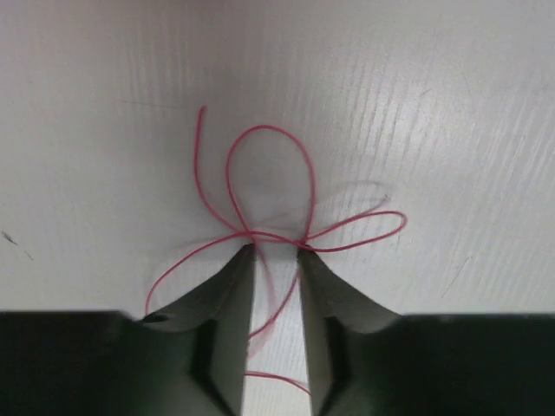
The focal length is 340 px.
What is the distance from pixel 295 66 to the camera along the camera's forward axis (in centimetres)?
11.8

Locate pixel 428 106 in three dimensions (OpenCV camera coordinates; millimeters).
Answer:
(54, -39, 123)

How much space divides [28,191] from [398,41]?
15.4 cm

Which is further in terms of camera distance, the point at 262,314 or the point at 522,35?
the point at 262,314

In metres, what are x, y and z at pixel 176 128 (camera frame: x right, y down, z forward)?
(-0.039, -0.032, 0.127)

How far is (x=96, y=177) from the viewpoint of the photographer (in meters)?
0.14

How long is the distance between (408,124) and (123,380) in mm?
122

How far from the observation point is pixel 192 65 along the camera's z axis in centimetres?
11.8

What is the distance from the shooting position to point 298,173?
0.439 ft

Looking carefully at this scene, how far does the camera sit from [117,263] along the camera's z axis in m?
0.15

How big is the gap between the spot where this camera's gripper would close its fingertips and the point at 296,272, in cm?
1.3

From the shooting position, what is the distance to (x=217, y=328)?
0.07 meters

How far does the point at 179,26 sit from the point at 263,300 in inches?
4.56

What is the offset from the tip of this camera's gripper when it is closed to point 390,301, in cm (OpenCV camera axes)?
(5.4, 2.4, 0.9)

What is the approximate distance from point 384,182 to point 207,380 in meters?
0.10

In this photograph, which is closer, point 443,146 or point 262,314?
point 443,146

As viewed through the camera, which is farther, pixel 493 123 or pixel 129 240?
pixel 129 240

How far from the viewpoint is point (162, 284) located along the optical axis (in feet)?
0.51

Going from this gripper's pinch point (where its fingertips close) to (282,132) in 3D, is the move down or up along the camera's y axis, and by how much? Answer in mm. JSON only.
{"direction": "up", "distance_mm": 48}

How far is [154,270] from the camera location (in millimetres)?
153

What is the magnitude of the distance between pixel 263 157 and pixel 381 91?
0.05m

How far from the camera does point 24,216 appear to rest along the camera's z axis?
142 millimetres

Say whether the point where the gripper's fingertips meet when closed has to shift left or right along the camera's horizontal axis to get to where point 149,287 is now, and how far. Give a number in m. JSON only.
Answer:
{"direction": "left", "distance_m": 0.058}

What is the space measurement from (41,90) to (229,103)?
0.07m

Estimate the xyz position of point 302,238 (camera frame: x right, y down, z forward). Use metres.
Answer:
(0.010, 0.011, 0.145)
